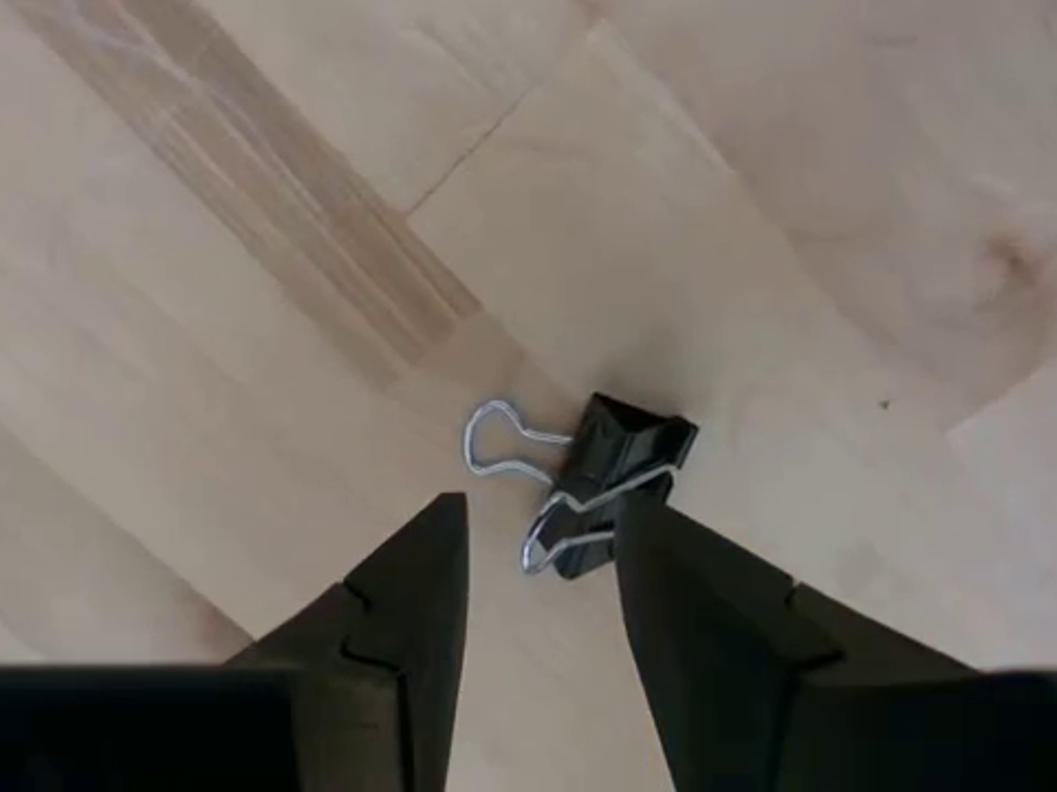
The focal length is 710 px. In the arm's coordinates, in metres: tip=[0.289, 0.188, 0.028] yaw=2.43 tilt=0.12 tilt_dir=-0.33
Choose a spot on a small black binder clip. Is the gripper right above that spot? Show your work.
Small black binder clip: at (617, 467)
Spot straight below the gripper: (542, 425)
Error right in the image ≈ 0.014 m
Error up in the image ≈ -0.002 m
Image right, in the arm's axes = (cos(yaw), sin(yaw)) = (cos(2.43), sin(2.43)) = (-0.757, 0.653)
Image up, in the arm's axes = (-sin(yaw), cos(yaw)) = (-0.653, -0.757)
Move = error right * image right + error up * image up = 0.014 * (-0.757, 0.653) + (-0.002) * (-0.653, -0.757) = (-0.009, 0.011) m
Target = tip + move = (0.289, 0.188) + (-0.009, 0.011) = (0.280, 0.199) m
Distance to move = sqrt((-0.009)^2 + 0.011^2) = 0.014 m
Lined up (within 0.02 m)? 0.014 < 0.02, so yes
